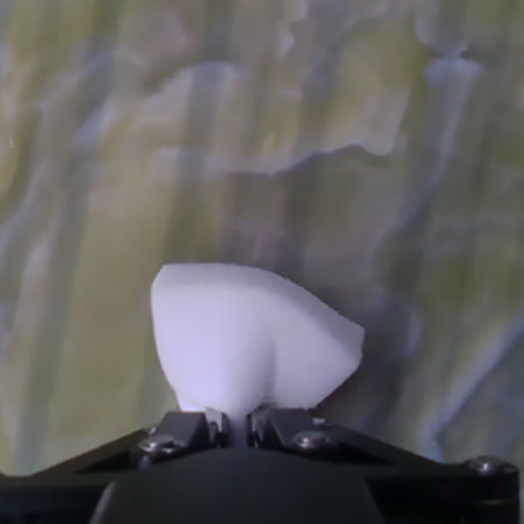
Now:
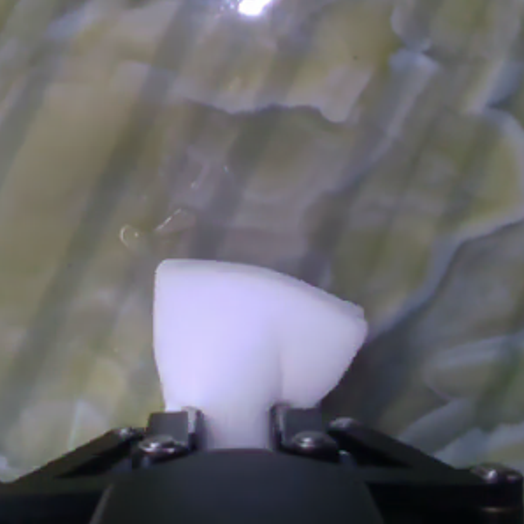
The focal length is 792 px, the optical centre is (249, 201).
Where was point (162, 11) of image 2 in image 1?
[179, 90]
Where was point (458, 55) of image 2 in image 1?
[499, 49]
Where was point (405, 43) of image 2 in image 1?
[437, 51]
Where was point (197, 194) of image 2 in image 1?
[260, 265]
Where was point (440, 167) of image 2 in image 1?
[509, 174]
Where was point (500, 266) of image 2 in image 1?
out of view
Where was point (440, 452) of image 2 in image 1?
out of view
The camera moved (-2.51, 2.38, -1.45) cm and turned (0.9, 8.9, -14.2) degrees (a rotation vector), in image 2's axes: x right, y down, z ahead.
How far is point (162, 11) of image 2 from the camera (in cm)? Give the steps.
In image 1: (179, 90)
Lens distortion: small
Without the rotation = (179, 90) rotated by (-0.9, -8.9, 14.2) degrees = (83, 71)
Parallax in x = 83 - 162 = -79 px
Pixels from centre = 83 - 249 = -166 px
Depth = (focal length * move right - pixels from centre * move ahead) / parallax = (792 * (-2.51) - (-166) * (-1.45)) / (-79) = (-1987.92 - 240.7) / (-79) = -2228.62 / (-79) = 28.2 cm
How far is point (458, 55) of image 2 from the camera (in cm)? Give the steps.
In image 1: (499, 49)
Lens distortion: small
Without the rotation = (499, 49) rotated by (-0.9, -8.9, 14.2) degrees = (396, 116)
Parallax in x = 396 - 458 = -62 px
Pixels from centre = 396 - 249 = 147 px
Depth = (focal length * move right - pixels from centre * move ahead) / parallax = (792 * (-2.51) - 147 * (-1.45)) / (-62) = (-1987.92 - (-213.15)) / (-62) = -1774.77 / (-62) = 28.6 cm
